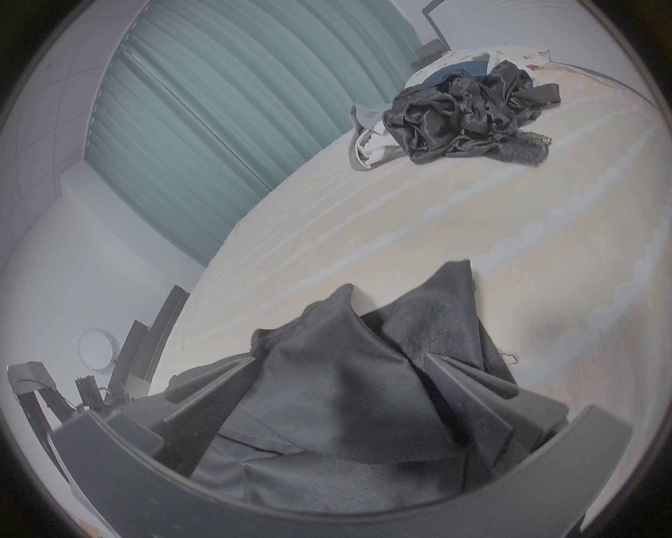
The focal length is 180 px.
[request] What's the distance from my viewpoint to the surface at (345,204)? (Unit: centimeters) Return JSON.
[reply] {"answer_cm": 29.2}
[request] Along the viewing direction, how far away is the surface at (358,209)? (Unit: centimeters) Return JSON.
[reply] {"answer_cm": 25.8}
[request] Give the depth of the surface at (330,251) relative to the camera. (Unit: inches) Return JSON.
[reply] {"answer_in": 9.3}
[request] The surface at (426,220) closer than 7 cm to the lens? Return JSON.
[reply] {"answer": false}
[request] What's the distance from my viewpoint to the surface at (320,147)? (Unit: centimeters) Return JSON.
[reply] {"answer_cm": 129.6}
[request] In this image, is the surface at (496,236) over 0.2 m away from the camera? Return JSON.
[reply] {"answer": false}
